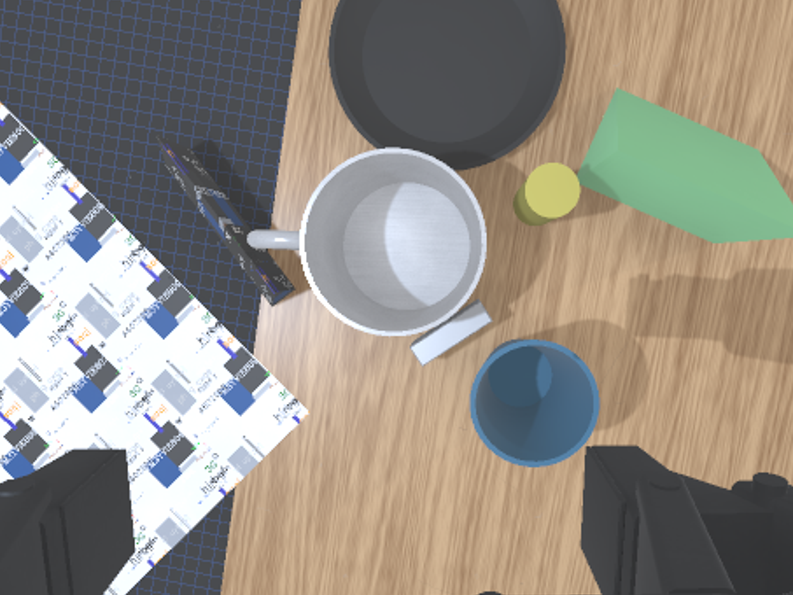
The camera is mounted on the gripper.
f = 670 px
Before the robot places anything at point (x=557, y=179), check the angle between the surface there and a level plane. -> About 0 deg.
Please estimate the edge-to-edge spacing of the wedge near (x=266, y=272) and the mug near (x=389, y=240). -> About 0.006 metres.
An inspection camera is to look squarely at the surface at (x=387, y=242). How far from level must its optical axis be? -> About 90 deg.
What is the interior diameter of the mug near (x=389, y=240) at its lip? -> About 0.093 metres.
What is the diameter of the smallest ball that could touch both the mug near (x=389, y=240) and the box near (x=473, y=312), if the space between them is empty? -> About 0.008 metres.
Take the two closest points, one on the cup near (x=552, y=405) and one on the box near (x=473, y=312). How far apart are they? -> About 0.015 metres.
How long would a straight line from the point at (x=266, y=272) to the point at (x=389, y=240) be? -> About 0.080 metres.
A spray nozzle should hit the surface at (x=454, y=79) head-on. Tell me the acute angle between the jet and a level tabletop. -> About 90 deg.
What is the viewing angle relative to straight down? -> About 6 deg.
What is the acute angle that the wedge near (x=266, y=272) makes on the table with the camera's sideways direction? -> About 53 deg.
